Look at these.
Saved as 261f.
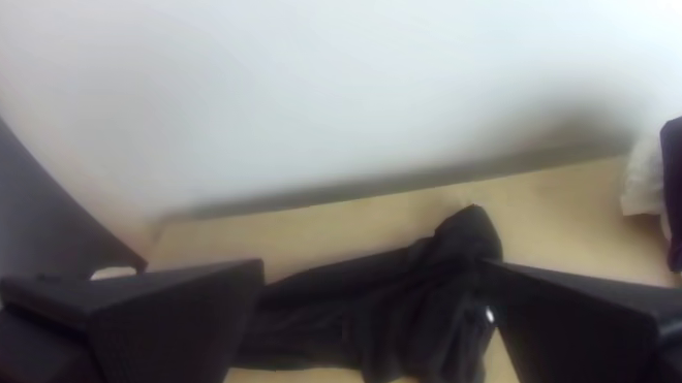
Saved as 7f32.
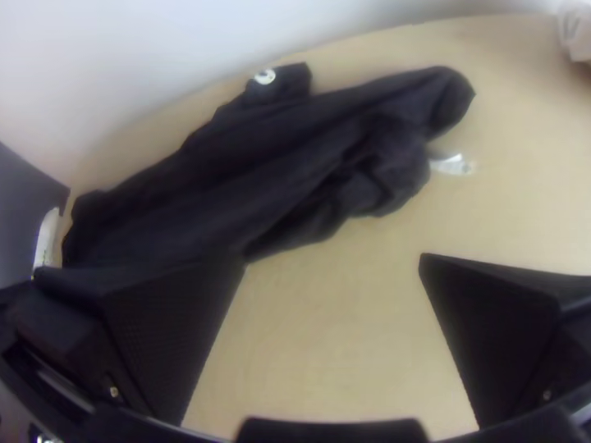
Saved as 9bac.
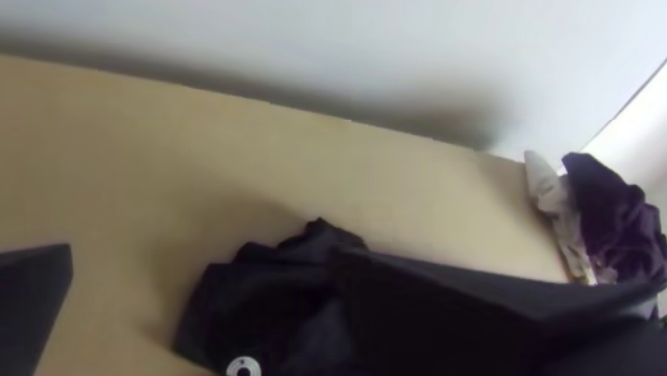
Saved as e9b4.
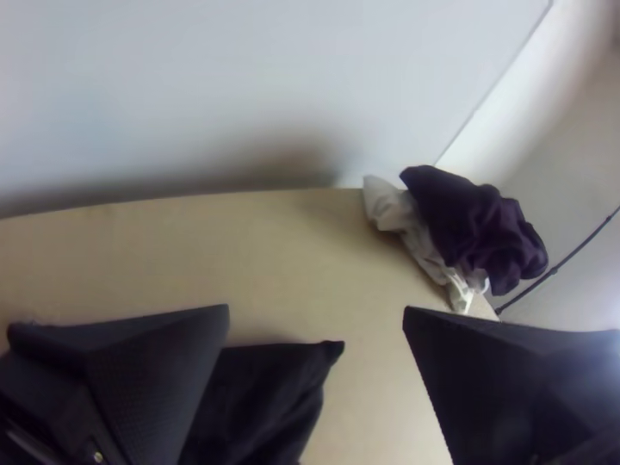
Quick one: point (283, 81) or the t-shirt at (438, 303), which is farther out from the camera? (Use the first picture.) point (283, 81)
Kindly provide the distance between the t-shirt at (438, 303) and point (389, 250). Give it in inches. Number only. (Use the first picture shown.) 5.6
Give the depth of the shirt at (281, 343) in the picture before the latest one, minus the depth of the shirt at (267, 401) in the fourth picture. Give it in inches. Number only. 4.6
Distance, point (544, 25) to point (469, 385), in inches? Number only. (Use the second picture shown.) 15.2
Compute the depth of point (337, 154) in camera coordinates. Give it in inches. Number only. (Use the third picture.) 21.8
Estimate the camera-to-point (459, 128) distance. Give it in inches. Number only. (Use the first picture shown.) 24.1
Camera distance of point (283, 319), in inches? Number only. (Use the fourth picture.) 13.2
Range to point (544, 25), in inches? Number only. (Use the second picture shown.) 6.7
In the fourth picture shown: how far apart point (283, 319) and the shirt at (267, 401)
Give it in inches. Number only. 4.4
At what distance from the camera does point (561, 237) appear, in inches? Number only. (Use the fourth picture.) 49.7
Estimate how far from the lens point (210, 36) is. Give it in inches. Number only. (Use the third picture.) 22.4
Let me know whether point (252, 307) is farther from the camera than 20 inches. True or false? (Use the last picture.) false
